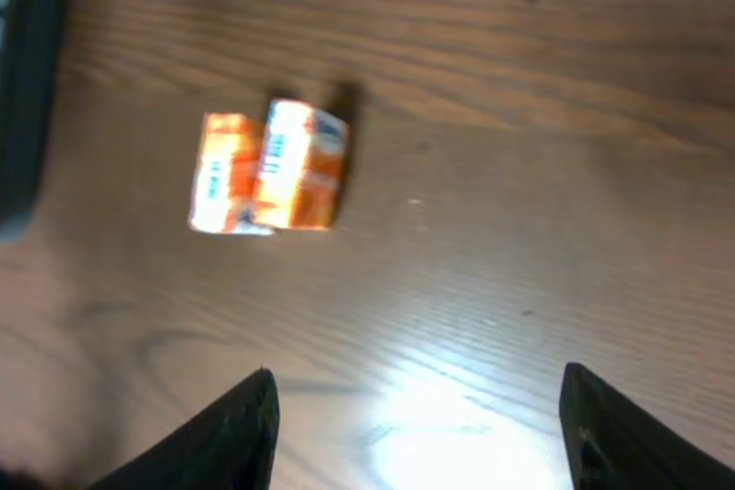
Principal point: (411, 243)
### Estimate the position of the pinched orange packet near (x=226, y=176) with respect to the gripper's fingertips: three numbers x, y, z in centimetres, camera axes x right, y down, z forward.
(-11.3, -7.6, 17.5)

